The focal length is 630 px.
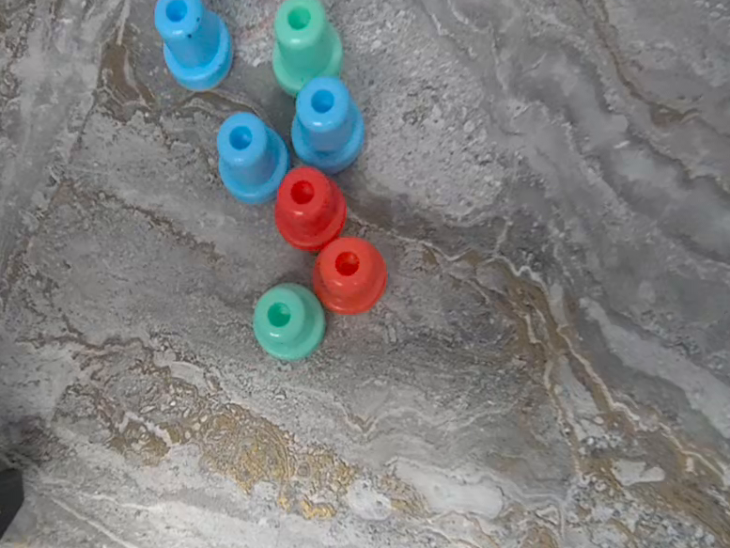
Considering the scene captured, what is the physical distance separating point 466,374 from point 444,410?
0.047 ft

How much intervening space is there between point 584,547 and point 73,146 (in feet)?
0.793

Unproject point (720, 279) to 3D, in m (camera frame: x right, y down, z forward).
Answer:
(0.118, 0.004, 0.243)

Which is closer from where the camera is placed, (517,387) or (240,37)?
(517,387)

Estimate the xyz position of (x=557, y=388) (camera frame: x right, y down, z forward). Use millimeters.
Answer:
(66, 39, 238)

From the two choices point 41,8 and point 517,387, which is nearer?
point 517,387

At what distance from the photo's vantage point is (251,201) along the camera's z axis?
0.237 metres

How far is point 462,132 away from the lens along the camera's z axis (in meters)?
0.252

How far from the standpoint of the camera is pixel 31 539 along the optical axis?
8.98 inches

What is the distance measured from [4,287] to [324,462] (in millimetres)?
149

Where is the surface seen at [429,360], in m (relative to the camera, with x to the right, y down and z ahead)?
(0.022, 0.031, 0.239)

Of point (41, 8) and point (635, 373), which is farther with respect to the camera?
point (41, 8)

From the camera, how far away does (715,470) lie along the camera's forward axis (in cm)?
23.3

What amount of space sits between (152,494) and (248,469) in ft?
0.131

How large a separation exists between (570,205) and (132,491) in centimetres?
19.2

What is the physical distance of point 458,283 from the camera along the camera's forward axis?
24.4 centimetres

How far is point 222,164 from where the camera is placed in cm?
23.4

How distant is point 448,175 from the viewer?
0.250 metres

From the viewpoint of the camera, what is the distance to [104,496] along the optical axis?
231 millimetres

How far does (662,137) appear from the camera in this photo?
25.1 cm

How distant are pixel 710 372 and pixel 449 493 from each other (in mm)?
95
